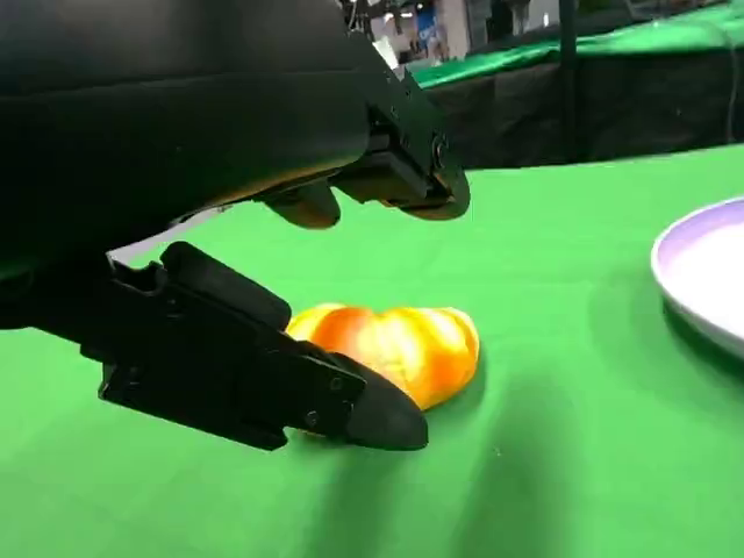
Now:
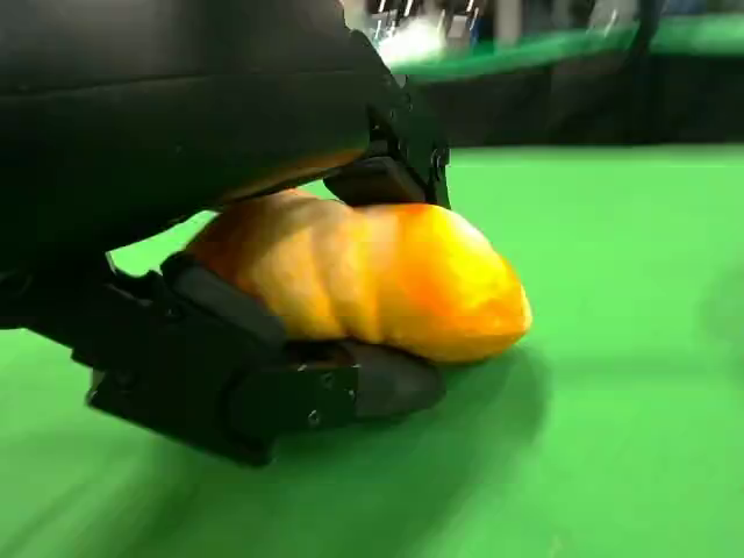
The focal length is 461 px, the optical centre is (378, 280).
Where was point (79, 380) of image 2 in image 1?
hidden
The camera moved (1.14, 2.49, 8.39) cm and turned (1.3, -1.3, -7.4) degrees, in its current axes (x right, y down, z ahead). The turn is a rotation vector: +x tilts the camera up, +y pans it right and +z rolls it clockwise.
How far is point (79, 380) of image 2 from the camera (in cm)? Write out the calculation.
In image 1: hidden, so can't triangulate
Estimated depth ≈ 17.6 cm
